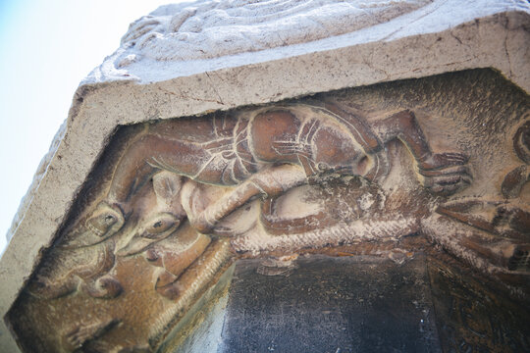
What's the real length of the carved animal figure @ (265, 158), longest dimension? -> 68.0 centimeters
